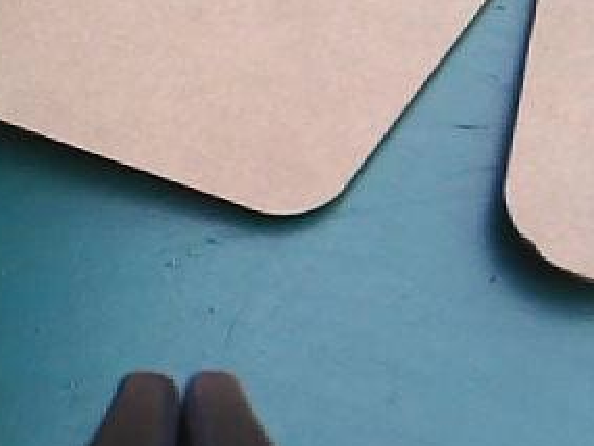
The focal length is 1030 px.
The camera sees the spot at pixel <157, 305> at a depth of 23.6 centimetres.
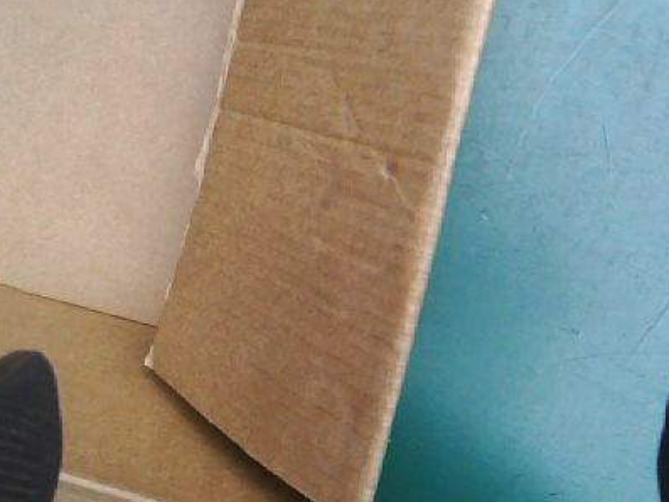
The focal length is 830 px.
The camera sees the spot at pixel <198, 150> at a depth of 29.5 centimetres.
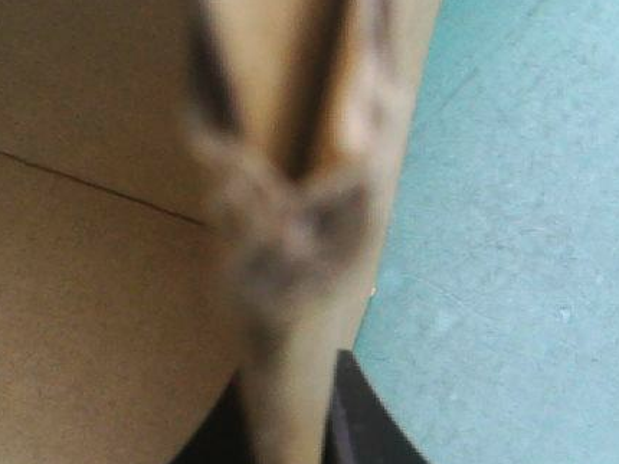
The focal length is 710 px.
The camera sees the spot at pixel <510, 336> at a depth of 22.7 centimetres.
